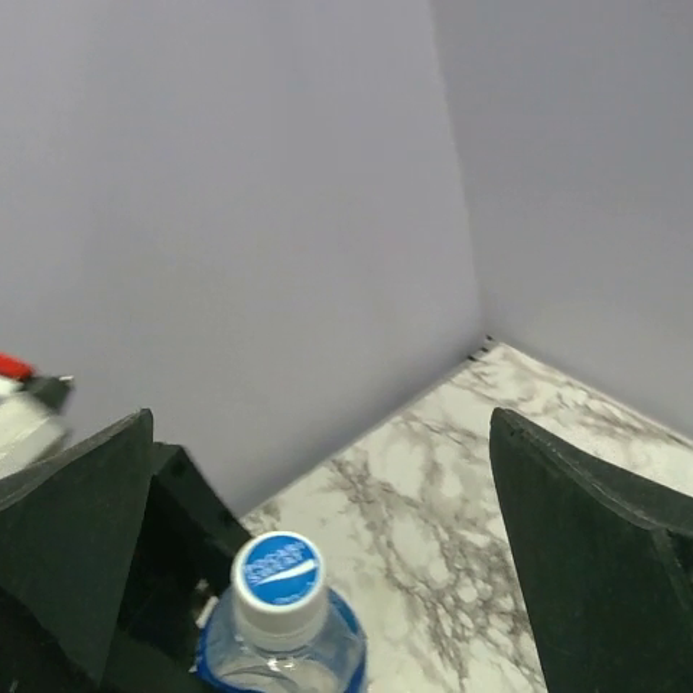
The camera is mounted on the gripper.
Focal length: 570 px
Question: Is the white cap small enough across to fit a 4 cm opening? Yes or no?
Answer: Yes.

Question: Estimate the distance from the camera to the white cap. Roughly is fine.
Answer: About 18 cm.

